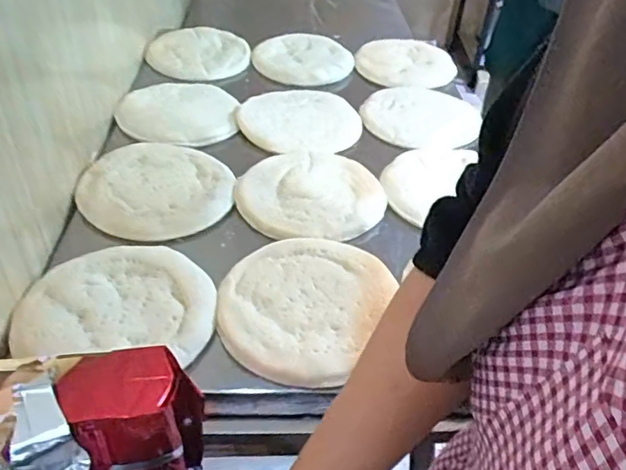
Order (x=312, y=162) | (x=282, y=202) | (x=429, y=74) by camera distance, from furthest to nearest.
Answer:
(x=429, y=74)
(x=312, y=162)
(x=282, y=202)

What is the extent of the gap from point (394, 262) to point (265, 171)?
233 millimetres

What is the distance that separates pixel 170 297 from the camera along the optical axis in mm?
587

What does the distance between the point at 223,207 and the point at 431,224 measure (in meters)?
0.433

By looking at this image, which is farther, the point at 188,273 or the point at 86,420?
the point at 188,273

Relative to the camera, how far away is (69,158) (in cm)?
74.1

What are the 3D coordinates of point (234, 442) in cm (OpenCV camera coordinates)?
(-7.5, 19.7, 51.6)

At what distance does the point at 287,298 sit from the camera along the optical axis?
0.588m

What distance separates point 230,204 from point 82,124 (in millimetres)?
285

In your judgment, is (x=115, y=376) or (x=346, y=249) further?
(x=346, y=249)

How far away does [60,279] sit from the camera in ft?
1.958

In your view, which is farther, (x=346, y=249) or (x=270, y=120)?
(x=270, y=120)

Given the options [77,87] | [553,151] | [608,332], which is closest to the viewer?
[608,332]

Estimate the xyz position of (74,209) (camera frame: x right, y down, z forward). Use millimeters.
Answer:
(-309, -33, 703)

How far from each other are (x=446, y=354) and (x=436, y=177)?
23.50 inches

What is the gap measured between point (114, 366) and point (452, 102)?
0.783m

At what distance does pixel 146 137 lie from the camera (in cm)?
83.3

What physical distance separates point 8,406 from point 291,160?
522 millimetres

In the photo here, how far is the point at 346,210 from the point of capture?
0.724m

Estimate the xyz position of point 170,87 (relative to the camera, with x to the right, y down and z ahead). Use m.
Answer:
(-0.255, -0.264, 0.971)

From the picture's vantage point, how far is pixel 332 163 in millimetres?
820

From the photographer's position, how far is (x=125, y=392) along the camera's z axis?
0.390m

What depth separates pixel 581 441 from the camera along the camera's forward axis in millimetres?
147
